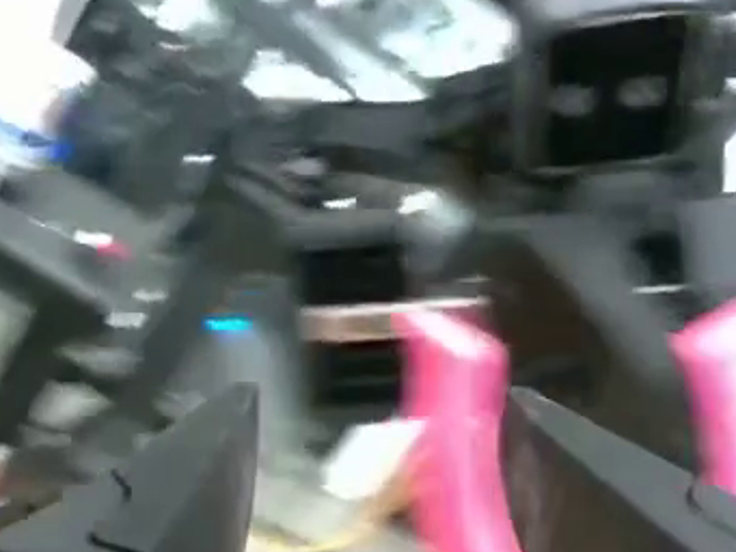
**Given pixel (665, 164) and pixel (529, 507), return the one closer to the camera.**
pixel (529, 507)

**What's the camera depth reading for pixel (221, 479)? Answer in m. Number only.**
0.079

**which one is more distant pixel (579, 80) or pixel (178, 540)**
pixel (579, 80)

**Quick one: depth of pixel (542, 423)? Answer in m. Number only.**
0.092

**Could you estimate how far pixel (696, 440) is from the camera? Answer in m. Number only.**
0.140

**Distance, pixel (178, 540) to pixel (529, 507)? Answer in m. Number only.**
0.050

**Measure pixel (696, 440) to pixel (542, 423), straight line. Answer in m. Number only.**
0.065

